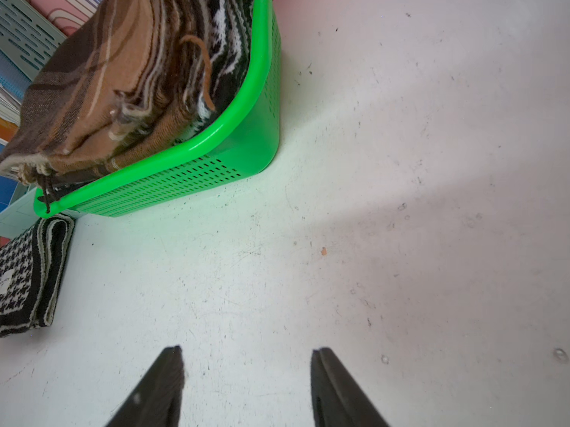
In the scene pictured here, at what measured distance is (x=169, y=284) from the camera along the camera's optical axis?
27.1 cm

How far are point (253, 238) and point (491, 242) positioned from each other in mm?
172

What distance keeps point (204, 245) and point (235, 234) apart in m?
0.042

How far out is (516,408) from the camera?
0.463 feet

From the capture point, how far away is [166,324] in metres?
0.252

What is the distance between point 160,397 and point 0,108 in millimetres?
484

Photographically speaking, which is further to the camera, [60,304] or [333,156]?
[60,304]

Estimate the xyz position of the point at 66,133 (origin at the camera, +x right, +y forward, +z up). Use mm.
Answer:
(-202, 211, 69)

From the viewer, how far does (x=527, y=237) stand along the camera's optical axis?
0.166 meters

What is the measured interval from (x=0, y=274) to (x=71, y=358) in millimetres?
293

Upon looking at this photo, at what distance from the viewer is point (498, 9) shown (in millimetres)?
230

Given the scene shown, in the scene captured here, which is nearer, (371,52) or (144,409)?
(144,409)

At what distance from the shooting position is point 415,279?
17.9cm

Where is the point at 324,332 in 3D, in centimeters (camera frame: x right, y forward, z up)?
(2.7, 18.8, -8.1)

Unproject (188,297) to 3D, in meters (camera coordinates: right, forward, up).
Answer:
(-0.101, 0.253, -0.082)

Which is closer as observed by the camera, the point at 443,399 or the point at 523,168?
the point at 443,399

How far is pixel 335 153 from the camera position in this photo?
0.243 metres

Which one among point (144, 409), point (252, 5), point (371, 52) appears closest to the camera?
point (144, 409)

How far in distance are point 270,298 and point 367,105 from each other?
18.4cm

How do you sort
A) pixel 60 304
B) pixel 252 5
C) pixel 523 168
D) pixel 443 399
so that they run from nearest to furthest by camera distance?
pixel 443 399, pixel 523 168, pixel 252 5, pixel 60 304

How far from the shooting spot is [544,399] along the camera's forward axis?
13.9 cm

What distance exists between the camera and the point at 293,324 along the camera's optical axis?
199 millimetres

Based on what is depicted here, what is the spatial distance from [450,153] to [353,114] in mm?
87
